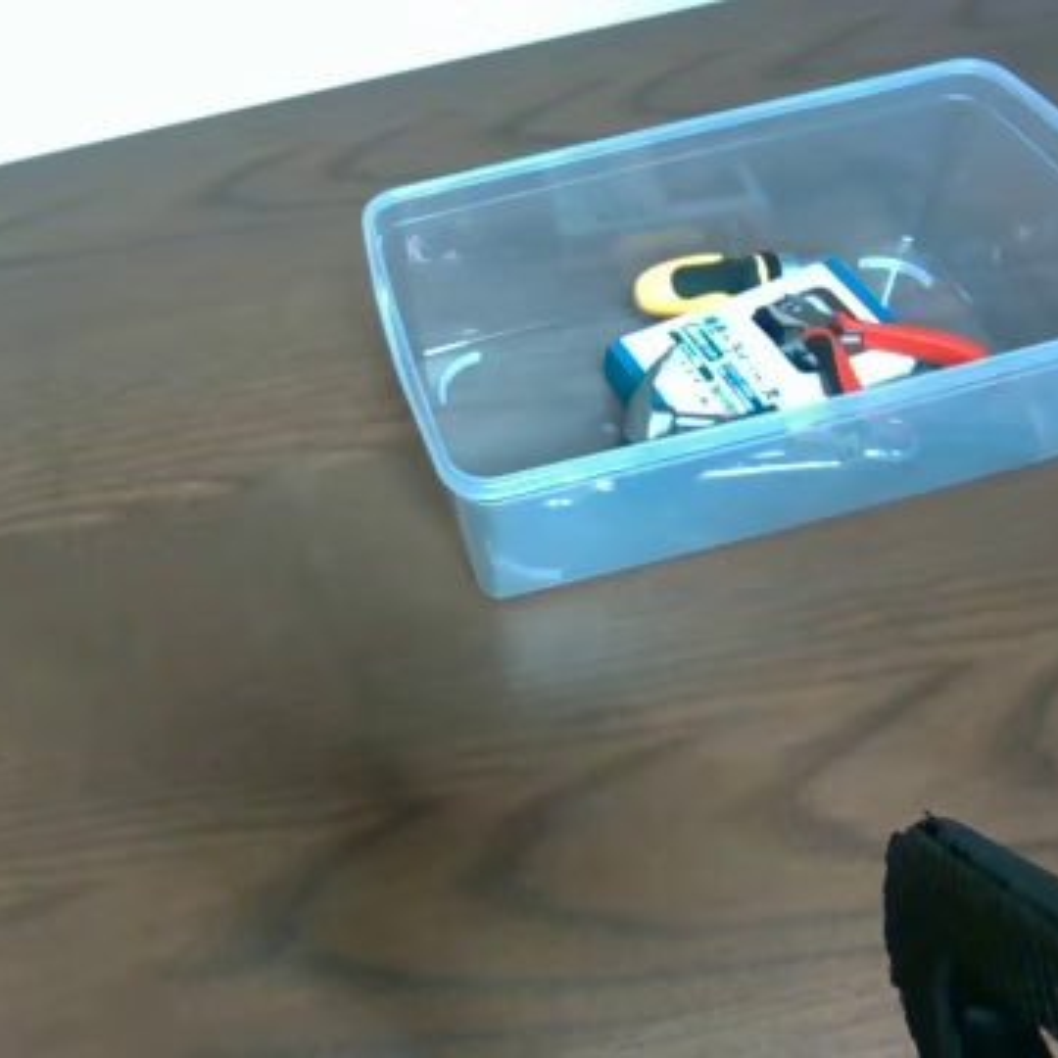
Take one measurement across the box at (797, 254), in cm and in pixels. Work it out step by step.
True size ≈ 19.7 cm
Endpoints: (760, 104), (861, 506)
Size in pixels = √((861 − 760)² + (506 − 104)²) = 414 px
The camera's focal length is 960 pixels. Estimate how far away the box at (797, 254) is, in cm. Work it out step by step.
Distance = focal length × true size / size in pixels = 960 × 19.7 / 414 = 45.7 cm
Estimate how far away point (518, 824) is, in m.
0.373
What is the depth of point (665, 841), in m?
0.364
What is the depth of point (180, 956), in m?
0.358
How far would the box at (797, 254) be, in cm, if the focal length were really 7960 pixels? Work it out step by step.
Distance = focal length × true size / size in pixels = 7960 × 19.7 / 414 = 378.8 cm
